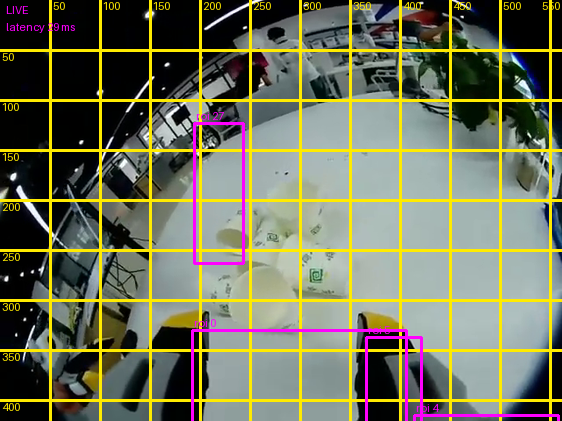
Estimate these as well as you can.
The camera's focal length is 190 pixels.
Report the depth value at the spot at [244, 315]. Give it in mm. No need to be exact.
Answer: It's 171 mm away.
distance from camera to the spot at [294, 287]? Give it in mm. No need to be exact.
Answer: Around 198 mm.
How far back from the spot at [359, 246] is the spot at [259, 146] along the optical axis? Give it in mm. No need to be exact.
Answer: Approximately 430 mm.
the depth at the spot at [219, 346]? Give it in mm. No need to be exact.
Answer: Roughly 232 mm.
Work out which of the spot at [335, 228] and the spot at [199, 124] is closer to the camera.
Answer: The spot at [335, 228], by the look of it.
